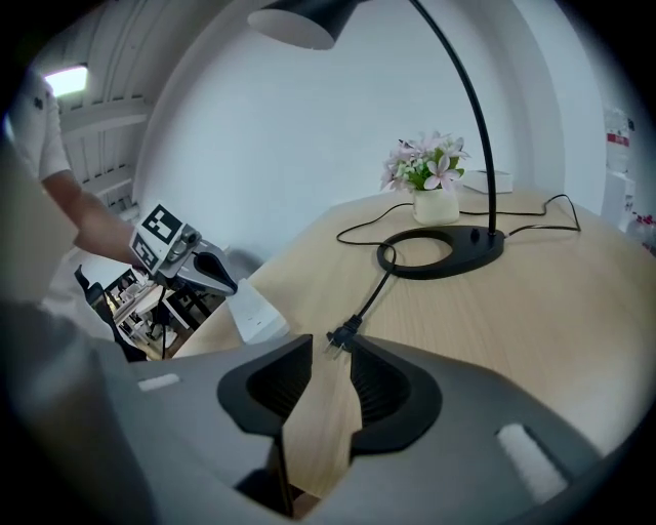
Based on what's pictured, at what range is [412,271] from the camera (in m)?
0.19

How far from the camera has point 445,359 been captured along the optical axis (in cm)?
5.8

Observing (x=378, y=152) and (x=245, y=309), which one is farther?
(x=378, y=152)

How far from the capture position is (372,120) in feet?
1.88

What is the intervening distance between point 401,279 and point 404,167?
216 millimetres

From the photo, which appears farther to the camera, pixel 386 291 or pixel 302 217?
pixel 302 217

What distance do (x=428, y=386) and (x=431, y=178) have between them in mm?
306

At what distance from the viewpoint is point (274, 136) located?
2.440ft

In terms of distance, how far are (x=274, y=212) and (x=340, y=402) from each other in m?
1.12

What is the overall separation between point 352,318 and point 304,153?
2.974 feet

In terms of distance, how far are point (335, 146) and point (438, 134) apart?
640 millimetres

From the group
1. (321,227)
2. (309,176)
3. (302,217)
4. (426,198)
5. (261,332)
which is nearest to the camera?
(261,332)

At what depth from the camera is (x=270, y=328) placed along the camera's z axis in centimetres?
17.1

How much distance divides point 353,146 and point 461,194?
1.821ft

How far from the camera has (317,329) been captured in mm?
187

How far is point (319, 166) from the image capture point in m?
0.79

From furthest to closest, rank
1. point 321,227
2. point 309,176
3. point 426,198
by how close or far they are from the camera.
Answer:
point 309,176 > point 321,227 > point 426,198

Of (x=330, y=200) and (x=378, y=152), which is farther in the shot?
(x=330, y=200)

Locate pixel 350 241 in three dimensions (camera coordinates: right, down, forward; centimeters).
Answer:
(5.3, -4.8, 38.4)

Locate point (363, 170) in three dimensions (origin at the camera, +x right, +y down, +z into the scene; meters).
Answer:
(0.178, -0.467, 0.730)

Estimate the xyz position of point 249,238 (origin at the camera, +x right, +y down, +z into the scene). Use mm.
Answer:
(-695, -194, 1264)

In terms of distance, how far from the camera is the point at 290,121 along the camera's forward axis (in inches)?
26.49

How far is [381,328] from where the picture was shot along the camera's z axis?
0.519ft
